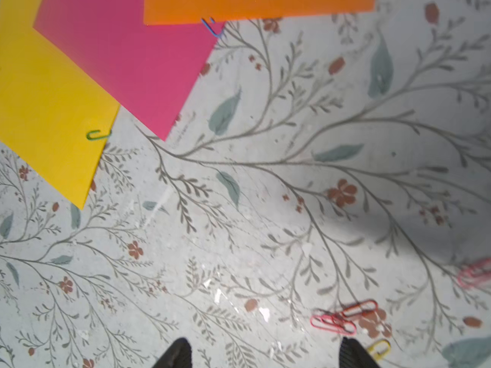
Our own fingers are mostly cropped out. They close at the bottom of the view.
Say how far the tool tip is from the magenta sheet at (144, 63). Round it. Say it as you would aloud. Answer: nineteen centimetres
